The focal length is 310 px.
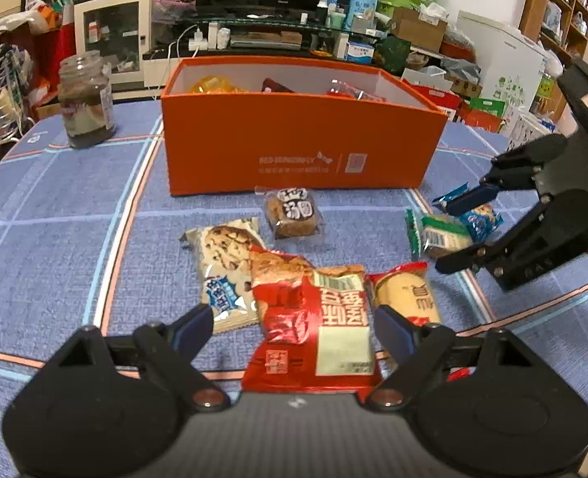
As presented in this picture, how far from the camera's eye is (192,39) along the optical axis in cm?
118.5

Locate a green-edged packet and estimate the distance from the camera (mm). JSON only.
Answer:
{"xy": [436, 232], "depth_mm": 254}

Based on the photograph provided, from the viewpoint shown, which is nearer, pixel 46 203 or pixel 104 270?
pixel 104 270

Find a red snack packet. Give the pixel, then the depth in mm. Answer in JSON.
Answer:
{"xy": [310, 323], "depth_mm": 164}

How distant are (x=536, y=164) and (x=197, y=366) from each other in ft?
0.934

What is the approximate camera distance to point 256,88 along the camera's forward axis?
1.178 feet

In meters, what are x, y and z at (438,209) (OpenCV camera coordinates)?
(0.163, -0.033, 0.316)

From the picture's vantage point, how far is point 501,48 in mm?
1199

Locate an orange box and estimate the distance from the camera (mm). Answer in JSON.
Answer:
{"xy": [298, 147], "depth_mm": 264}

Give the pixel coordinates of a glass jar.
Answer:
[85,98]

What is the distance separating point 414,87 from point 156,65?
1260mm

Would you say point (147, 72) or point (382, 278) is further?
point (147, 72)

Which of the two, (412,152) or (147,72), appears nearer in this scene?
(412,152)

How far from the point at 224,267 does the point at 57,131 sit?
0.425m

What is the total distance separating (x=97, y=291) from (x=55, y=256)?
0.067 m

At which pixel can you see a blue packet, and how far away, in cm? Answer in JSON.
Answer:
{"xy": [482, 218], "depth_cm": 27.9}

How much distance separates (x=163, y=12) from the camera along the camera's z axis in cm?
110.0

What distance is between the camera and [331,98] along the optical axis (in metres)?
0.234

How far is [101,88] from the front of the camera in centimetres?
30.1

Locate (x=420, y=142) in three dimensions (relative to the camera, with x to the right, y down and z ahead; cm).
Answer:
(13.2, -10.0, 28.7)

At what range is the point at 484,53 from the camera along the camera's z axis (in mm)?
1302

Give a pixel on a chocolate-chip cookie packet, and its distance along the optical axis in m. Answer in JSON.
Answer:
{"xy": [224, 265], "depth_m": 0.202}

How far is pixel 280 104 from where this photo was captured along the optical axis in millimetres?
230
